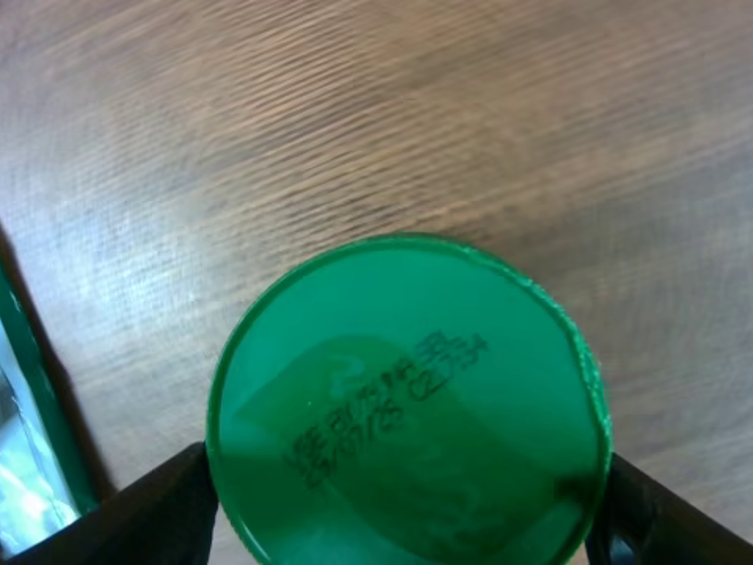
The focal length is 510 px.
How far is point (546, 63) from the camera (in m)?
0.155
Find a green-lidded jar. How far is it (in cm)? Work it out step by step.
Pixel: (411, 430)
Opposite edges: (210, 400), (603, 400)
Size in the image = 603 − 210 = 393 px
Actual size ≈ 6.3 cm
Depth = focal length × actual size ÷ size in the image = 510 × 6.3 ÷ 393 = 8.2 cm
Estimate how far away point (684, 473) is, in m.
0.161
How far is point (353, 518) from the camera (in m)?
0.081
